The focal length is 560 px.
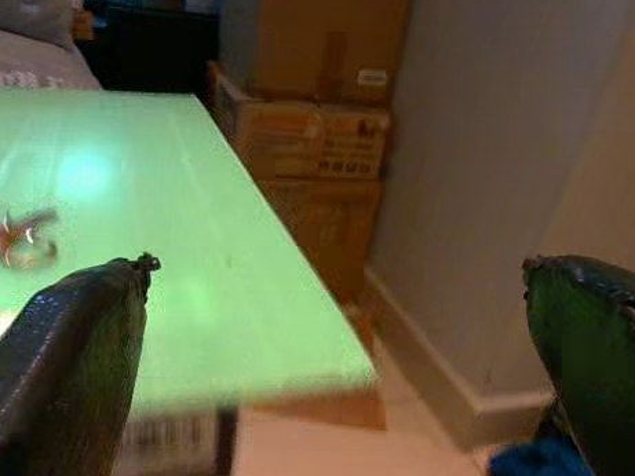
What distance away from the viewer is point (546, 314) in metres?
0.10

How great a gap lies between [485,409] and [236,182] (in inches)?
27.00

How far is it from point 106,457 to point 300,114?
3.243 ft

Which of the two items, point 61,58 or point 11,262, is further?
point 61,58

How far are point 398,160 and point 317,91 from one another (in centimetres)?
21.1

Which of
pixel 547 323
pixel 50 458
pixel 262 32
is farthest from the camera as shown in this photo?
pixel 262 32

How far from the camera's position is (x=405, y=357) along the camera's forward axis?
106.3 cm

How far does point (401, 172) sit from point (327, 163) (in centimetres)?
14.8

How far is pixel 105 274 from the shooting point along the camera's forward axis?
0.09 meters

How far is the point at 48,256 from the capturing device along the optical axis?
0.805ft

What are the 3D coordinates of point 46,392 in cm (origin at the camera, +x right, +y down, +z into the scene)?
(-3.1, 1.7, 6.2)

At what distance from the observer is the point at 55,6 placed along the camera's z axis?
2.786 ft

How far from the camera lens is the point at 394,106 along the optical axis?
1.12 metres

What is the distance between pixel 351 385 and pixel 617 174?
2.303ft

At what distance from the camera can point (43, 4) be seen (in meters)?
0.83

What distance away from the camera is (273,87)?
104.2cm

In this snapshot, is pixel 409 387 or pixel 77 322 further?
pixel 409 387

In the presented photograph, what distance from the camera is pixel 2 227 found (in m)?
0.26

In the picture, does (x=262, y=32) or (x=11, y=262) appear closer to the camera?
(x=11, y=262)

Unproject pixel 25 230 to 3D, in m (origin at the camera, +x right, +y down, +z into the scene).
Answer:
(-0.141, -0.004, 0.261)

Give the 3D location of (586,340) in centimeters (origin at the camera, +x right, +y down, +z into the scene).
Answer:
(3.9, 1.5, 8.3)

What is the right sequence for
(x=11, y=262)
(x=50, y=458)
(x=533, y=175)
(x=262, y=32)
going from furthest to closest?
(x=262, y=32)
(x=533, y=175)
(x=11, y=262)
(x=50, y=458)

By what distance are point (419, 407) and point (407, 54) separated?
26.29 inches
